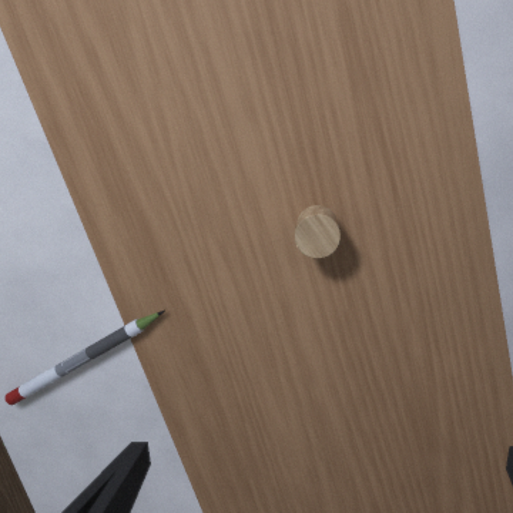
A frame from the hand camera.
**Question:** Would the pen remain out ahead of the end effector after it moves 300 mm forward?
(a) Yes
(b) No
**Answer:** b

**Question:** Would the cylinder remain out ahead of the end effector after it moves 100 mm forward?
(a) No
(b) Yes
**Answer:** b

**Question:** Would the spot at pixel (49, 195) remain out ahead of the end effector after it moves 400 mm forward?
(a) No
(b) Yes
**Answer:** a

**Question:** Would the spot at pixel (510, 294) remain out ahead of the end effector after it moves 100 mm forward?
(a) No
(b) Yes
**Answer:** b

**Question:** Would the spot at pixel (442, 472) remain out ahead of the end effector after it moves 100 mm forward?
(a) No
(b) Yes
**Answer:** b

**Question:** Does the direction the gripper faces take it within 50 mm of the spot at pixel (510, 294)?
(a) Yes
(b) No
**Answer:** b

